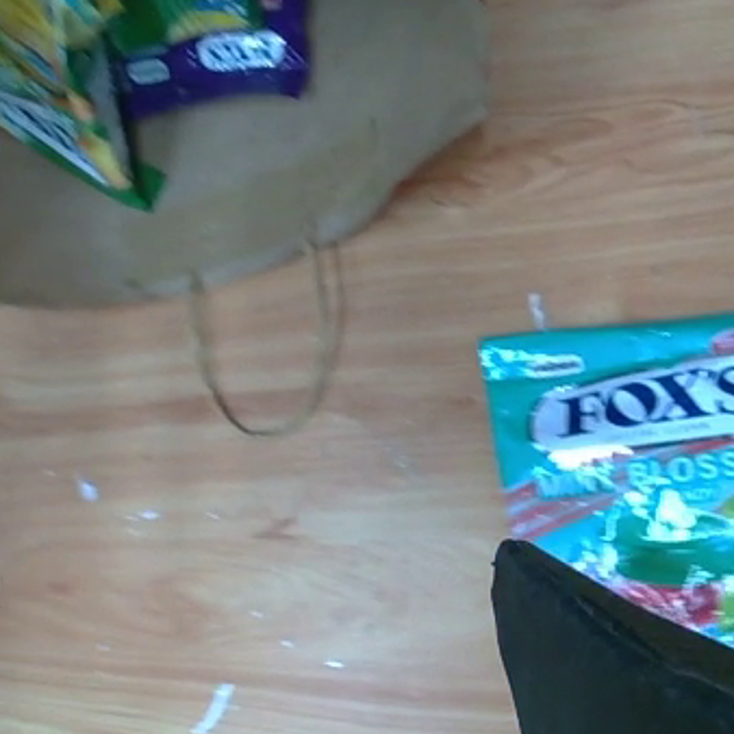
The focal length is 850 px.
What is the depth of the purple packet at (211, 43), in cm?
44.0
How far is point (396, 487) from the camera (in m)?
0.400
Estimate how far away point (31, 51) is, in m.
0.401
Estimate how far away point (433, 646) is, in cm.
39.1
